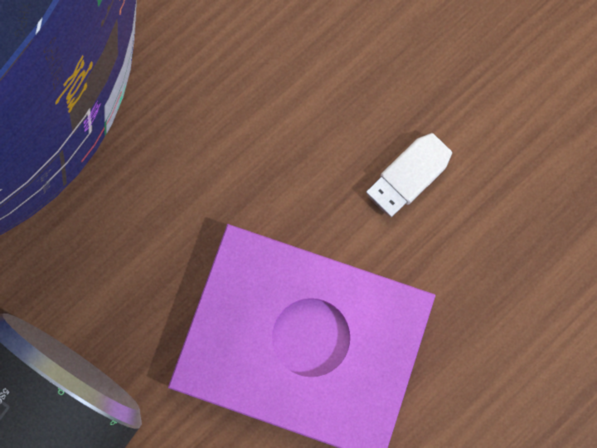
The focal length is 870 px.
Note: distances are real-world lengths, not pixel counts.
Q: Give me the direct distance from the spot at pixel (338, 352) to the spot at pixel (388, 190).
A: 0.067 meters
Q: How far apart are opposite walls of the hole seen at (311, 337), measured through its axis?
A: 0.030 meters
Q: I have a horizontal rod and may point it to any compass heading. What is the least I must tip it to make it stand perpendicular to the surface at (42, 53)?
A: 9°
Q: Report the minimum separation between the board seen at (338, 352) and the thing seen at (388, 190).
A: 0.025 meters
